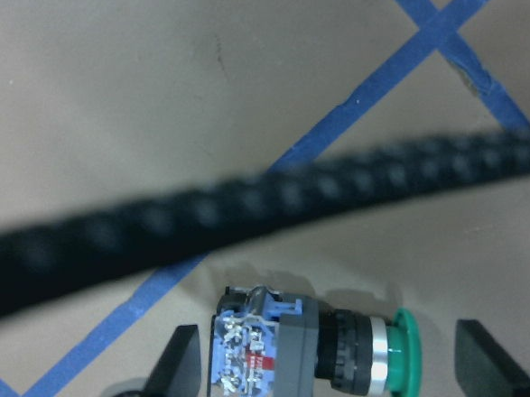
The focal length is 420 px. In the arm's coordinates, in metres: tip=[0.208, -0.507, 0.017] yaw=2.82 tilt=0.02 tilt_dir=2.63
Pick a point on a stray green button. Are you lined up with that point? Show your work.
Stray green button: at (307, 361)
Spot straight below the gripper: (323, 329)
Offset right in the image ≈ -0.007 m
Offset up in the image ≈ -0.008 m
Image right, in the arm's axes = (cos(yaw), sin(yaw)) = (cos(2.82), sin(2.82)) = (-0.949, 0.316)
Image up, in the arm's axes = (-sin(yaw), cos(yaw)) = (-0.316, -0.949)
Move = offset right * image right + offset up * image up = -0.007 * (-0.949, 0.316) + (-0.008) * (-0.316, -0.949) = (0.009, 0.005) m
New position = tip + move = (0.208, -0.507) + (0.009, 0.005) = (0.217, -0.502) m
Length of the move = sqrt(0.009^2 + 0.005^2) = 0.010 m
Lined up (within 0.02 m)? 0.010 < 0.02, so yes
